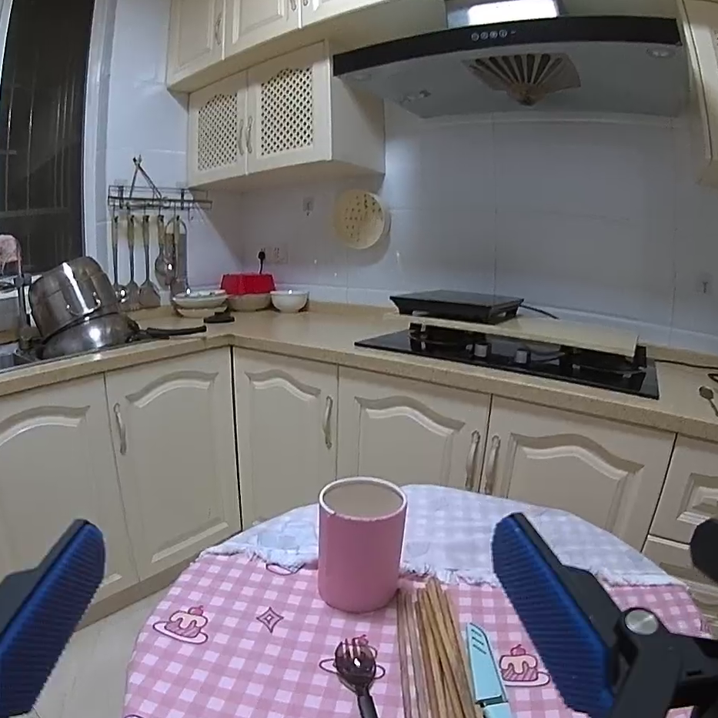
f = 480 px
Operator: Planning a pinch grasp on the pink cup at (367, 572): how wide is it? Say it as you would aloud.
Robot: eight centimetres
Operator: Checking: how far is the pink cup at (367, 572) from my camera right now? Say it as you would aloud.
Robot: forty-one centimetres
